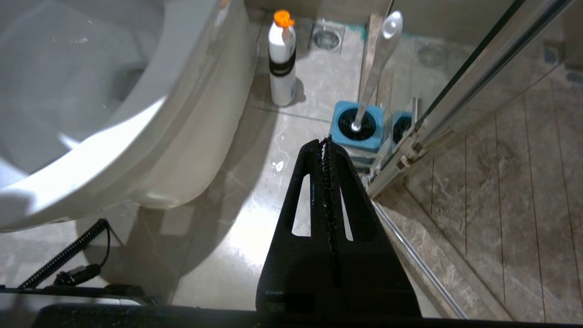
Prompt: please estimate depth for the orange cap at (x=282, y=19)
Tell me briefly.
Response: About 54.7 cm.

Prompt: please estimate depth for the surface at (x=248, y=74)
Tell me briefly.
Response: About 76.3 cm.

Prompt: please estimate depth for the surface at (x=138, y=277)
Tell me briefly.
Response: About 63.9 cm.

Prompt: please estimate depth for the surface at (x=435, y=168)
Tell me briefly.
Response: About 70.4 cm.

